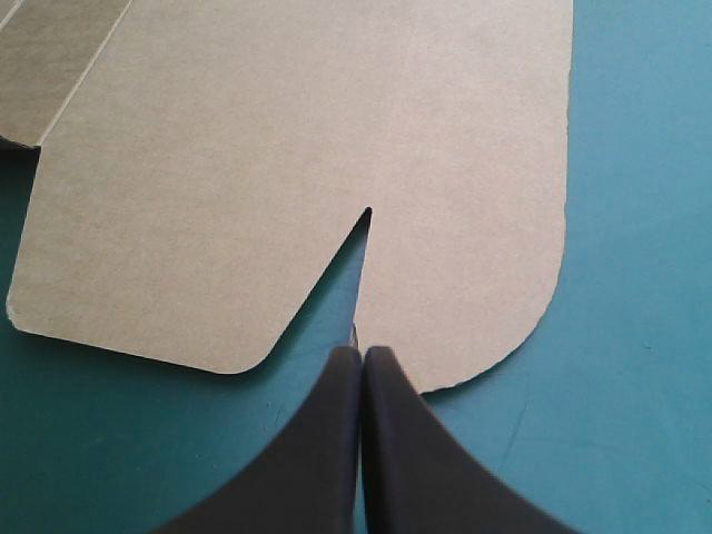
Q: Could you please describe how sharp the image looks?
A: Fairly sharp and clear
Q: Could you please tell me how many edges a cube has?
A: A cube has twelve edges.
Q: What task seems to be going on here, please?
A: The gripper seems to be positioned to handle or fold a flat piece of cardboard.
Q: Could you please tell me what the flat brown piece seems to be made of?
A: It seems to be made of cardboard.
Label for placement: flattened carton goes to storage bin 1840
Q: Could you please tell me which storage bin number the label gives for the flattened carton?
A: The label gives storage bin 1840.
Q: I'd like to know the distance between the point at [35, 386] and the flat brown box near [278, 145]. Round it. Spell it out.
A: Seventeen centimetres.
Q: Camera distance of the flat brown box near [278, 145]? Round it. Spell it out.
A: Thirty-one centimetres.
